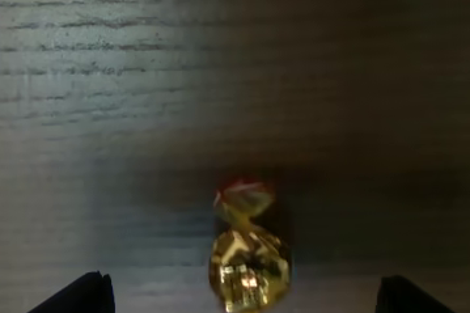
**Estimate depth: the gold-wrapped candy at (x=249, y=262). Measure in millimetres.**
109 mm

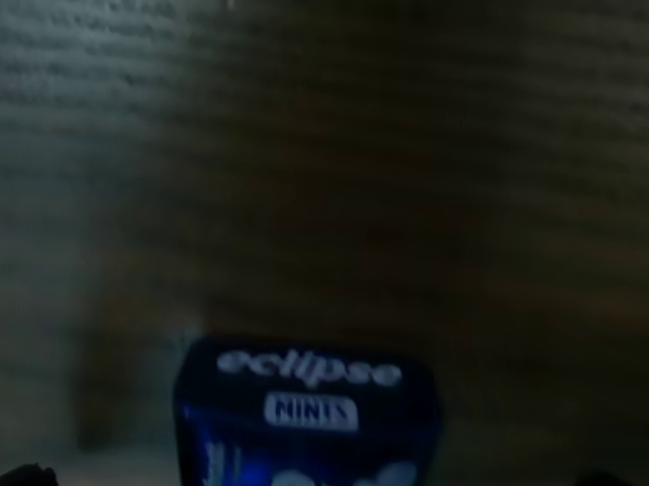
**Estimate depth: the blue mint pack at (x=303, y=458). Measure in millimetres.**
74 mm

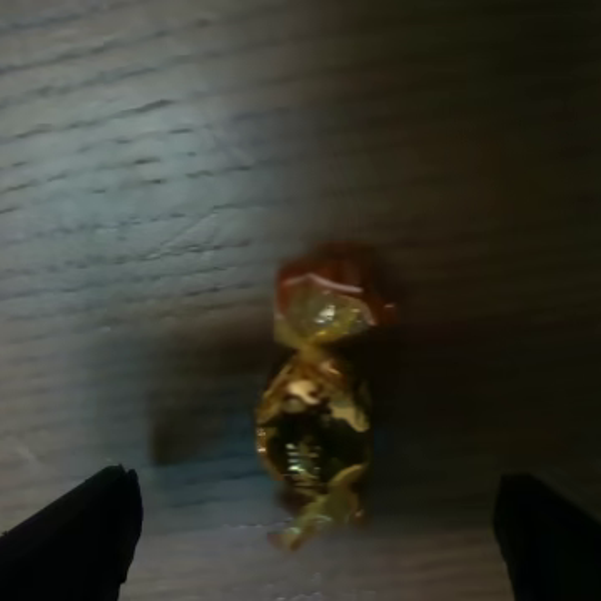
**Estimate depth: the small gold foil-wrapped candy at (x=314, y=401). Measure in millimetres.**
93 mm

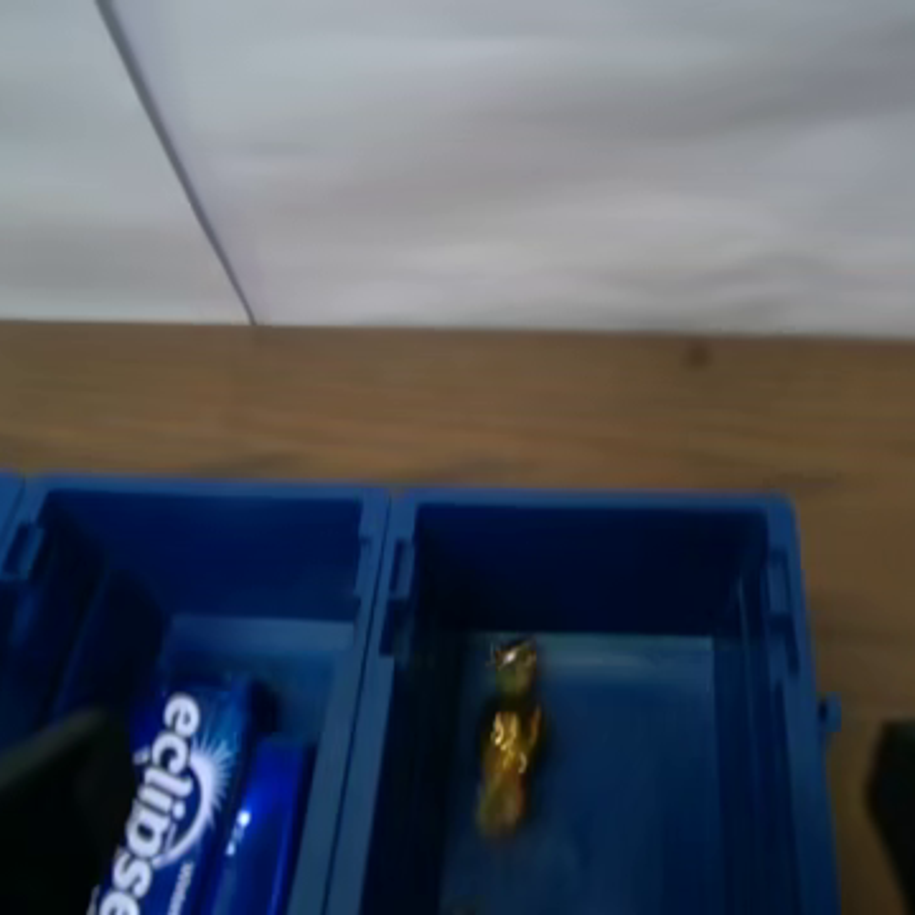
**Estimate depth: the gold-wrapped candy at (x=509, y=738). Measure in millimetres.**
240 mm

